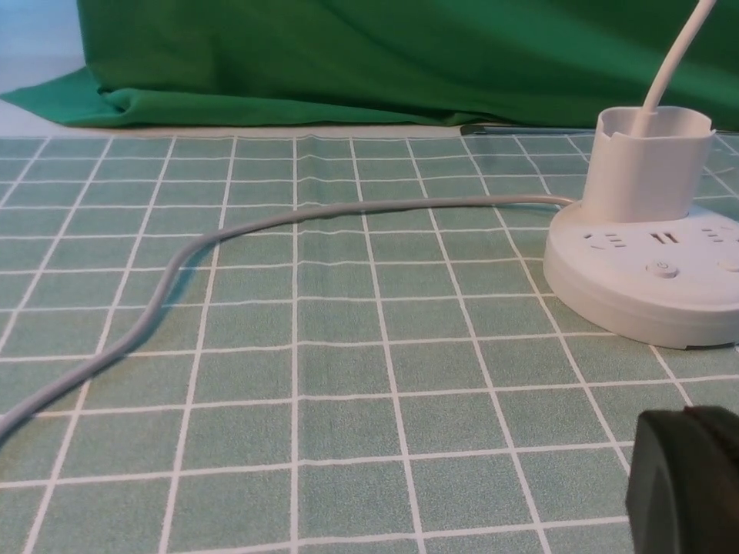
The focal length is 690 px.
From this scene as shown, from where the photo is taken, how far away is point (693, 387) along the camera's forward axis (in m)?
0.342

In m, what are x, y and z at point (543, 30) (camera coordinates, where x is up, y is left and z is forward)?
(0.213, -0.149, 0.594)

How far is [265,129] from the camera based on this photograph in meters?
0.610

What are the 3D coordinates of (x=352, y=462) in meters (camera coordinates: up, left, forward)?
(-0.081, 0.007, 0.302)

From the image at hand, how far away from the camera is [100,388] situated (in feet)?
1.122

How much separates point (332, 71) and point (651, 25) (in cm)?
28.3

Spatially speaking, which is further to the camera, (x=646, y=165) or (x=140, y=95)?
(x=140, y=95)

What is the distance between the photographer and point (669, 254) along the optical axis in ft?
1.279

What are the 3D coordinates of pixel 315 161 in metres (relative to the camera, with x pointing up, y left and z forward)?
(0.092, 0.042, 0.559)

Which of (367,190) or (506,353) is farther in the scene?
(367,190)

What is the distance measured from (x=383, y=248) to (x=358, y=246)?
0.055 ft

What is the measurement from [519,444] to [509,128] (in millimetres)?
381

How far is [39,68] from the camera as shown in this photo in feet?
2.372

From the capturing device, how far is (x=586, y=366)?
0.355 m

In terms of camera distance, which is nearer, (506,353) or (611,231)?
(506,353)

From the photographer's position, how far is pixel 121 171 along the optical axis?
21.11 inches

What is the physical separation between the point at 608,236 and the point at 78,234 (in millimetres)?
331

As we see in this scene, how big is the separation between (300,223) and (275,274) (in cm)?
6.3

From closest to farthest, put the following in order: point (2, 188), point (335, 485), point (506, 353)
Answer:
point (335, 485), point (506, 353), point (2, 188)

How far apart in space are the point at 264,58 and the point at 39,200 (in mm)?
223

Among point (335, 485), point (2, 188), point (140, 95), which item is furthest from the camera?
point (140, 95)

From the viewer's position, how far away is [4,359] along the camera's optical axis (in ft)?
1.178

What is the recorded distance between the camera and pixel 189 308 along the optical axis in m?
0.396
